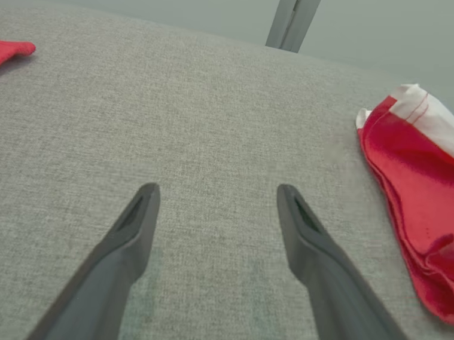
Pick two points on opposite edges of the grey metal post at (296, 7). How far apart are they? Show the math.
True span ≈ 7.4 cm
Edge pixels: (279, 1), (314, 14)
Span in the image = √((314 - 279)² + (14 - 1)²) = 37 px
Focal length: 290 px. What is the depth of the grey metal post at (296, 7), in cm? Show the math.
Distance from the camera = focal length · true span / span in the image = 290 · 7.4 / 37 = 58.0 cm
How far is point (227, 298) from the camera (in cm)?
12.1
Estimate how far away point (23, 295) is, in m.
0.107
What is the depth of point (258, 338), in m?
0.114
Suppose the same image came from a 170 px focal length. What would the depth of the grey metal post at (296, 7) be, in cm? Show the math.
Distance from the camera = focal length · true span / span in the image = 170 · 7.4 / 37 = 34.0 cm
